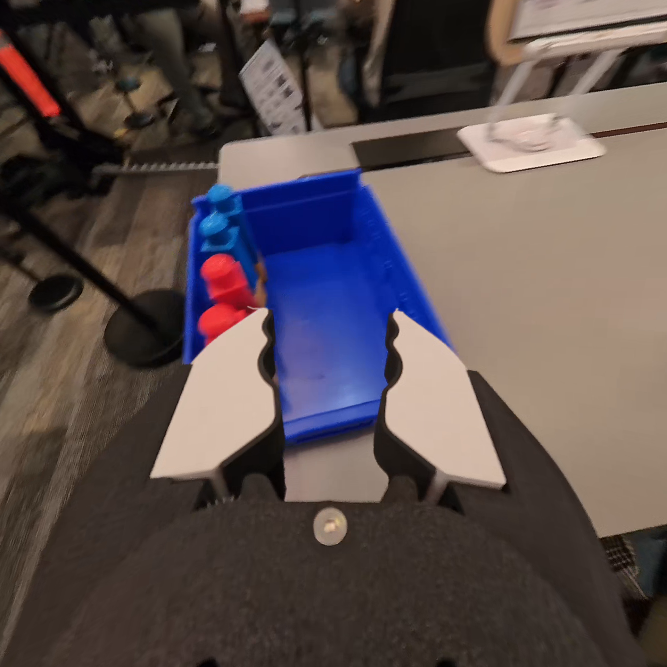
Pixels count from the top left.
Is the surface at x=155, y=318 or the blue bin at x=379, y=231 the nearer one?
The blue bin at x=379, y=231.
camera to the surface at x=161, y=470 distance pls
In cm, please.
6.1 cm, roughly.
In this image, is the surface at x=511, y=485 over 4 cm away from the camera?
yes
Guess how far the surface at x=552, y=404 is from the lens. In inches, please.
It's roughly 11.8 in from the lens.
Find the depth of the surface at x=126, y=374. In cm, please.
116.5 cm.
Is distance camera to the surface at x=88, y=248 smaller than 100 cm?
no
